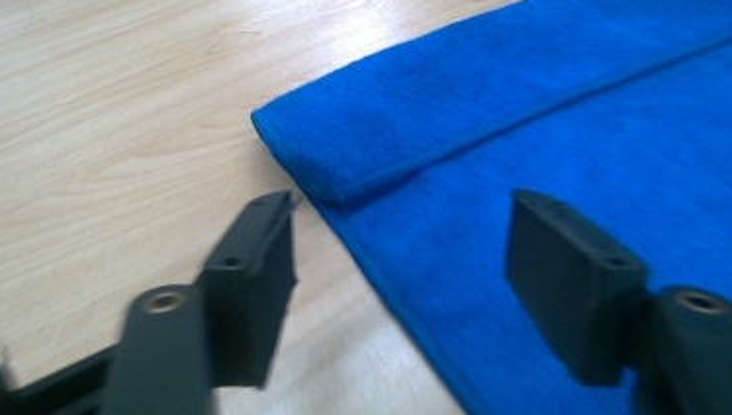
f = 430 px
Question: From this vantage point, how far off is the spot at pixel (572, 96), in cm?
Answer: About 19.2 cm.

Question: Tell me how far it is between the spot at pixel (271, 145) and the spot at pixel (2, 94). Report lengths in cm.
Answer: Around 15.6 cm, point to point.

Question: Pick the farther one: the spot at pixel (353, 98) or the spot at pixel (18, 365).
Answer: It's the spot at pixel (353, 98).

